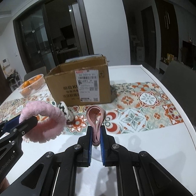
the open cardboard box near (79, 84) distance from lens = 30.6 centimetres
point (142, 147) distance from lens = 19.6 centimetres
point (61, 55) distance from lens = 312.4 centimetres
